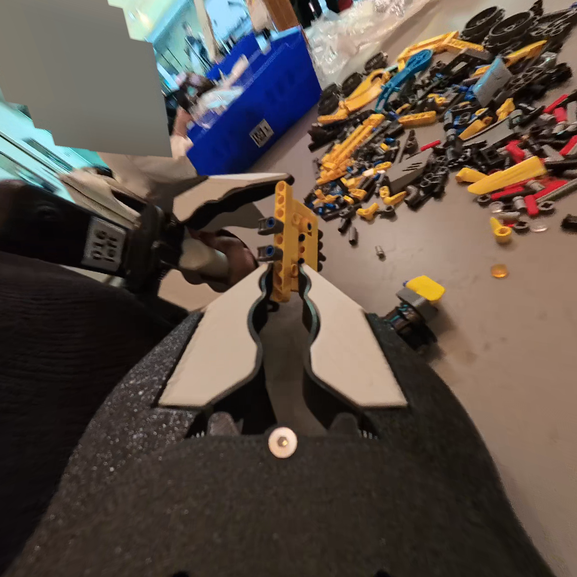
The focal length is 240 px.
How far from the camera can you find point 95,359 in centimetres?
18.6

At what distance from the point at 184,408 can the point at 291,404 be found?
0.459 feet

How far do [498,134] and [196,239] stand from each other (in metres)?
0.260

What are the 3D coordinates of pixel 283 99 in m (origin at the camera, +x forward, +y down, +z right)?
(0.445, -0.347, -0.010)

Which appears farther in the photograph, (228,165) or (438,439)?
(228,165)

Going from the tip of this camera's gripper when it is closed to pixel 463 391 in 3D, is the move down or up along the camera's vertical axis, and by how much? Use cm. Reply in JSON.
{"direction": "down", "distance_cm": 7.0}

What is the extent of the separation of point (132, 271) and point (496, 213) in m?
0.280

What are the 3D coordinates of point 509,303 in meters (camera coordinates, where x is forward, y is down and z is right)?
(0.139, 0.009, 0.127)

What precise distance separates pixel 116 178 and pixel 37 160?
4.812 metres

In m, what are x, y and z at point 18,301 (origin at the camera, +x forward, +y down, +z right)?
(0.185, 0.010, -0.206)

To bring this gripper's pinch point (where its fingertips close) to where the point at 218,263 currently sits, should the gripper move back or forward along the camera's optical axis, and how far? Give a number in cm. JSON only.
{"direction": "forward", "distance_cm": 6.9}

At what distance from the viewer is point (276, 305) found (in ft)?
0.780

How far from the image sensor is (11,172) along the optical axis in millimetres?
3445

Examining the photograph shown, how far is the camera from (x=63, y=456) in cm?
13.9

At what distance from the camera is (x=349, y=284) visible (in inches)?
8.31

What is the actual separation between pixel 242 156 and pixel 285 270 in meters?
0.447

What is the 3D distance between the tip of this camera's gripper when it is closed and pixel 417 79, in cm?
33.7

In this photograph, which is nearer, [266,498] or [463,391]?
[266,498]

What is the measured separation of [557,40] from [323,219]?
0.791ft

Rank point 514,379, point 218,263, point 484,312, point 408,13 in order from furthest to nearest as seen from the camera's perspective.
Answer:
point 408,13 → point 218,263 → point 484,312 → point 514,379

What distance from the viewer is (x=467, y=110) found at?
0.222 meters

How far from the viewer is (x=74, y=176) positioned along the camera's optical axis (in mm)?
804

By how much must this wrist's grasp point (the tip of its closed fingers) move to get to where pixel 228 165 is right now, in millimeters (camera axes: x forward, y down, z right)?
(339, -235, -121)

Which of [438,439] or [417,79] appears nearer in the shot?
[438,439]

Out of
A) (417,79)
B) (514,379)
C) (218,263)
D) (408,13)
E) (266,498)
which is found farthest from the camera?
(408,13)

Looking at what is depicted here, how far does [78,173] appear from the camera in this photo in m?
0.820

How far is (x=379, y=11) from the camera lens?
0.435m
